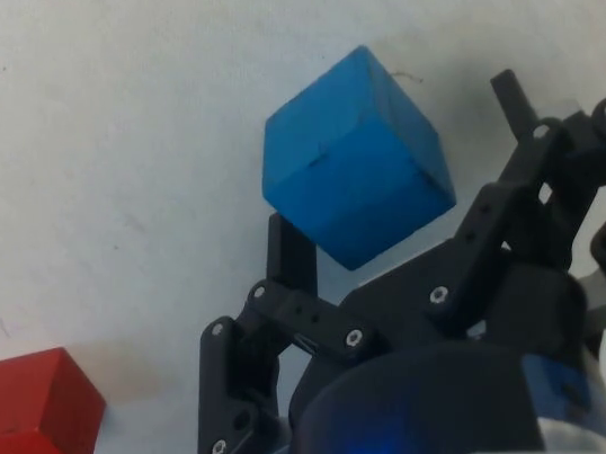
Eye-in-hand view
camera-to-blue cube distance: 22.7 cm
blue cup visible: No
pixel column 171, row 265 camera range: 32.1 cm
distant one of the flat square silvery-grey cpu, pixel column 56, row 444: Not found
